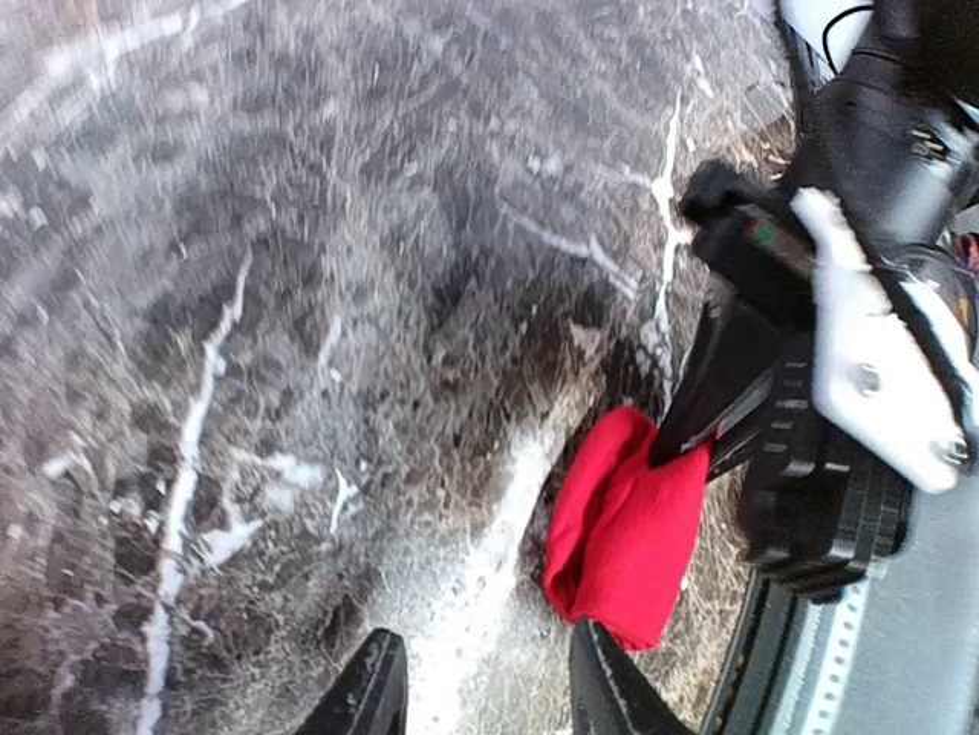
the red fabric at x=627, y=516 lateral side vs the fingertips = right
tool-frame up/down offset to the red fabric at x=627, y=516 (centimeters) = 2 down
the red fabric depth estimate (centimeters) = 16
